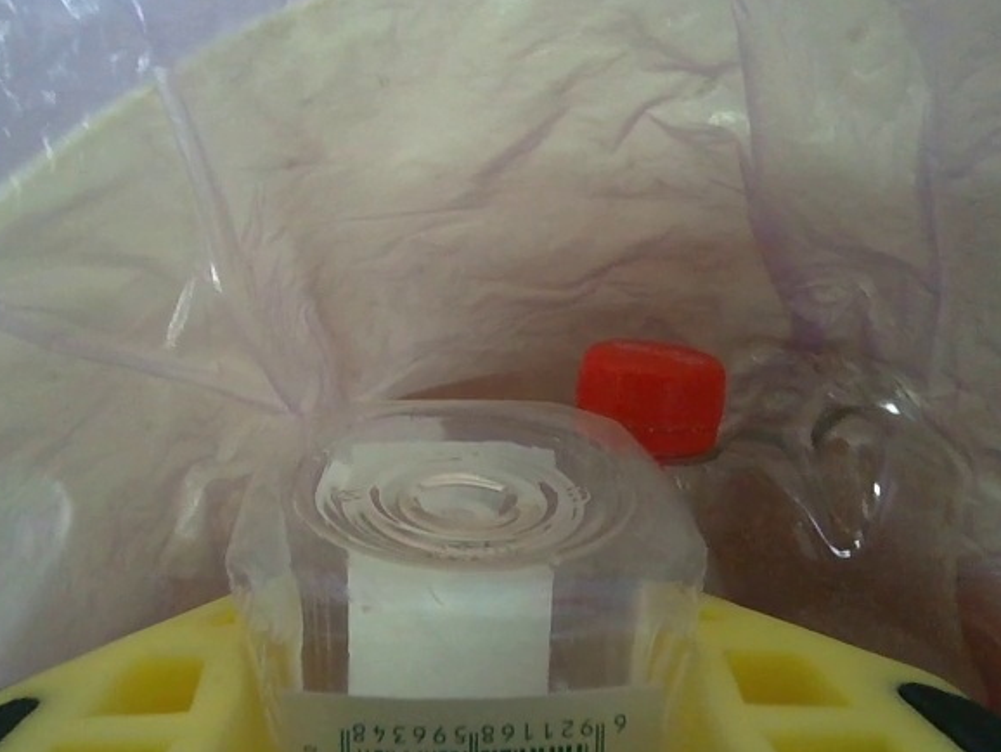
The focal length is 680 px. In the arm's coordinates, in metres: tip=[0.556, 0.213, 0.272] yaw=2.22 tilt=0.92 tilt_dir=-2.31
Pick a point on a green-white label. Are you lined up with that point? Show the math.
Green-white label: at (608, 726)
Going straight down, the gripper lands at: (466, 619)
Gap right in the picture: about 0.020 m
Gap up in the picture: about -0.012 m
Picture right, in the arm's axes = (cos(yaw), sin(yaw)) = (cos(2.22), sin(2.22)) = (-0.605, 0.797)
Picture up, in the arm's axes = (-sin(yaw), cos(yaw)) = (-0.797, -0.605)
Move = gap right * picture right + gap up * picture up = 0.020 * (-0.605, 0.797) + (-0.012) * (-0.797, -0.605) = (-0.003, 0.023) m
New position = tip + move = (0.556, 0.213) + (-0.003, 0.023) = (0.553, 0.236) m
Distance to move = sqrt((-0.003)^2 + 0.023^2) = 0.023 m
Lined up (within 0.02 m)? 0.023 >= 0.02, so no
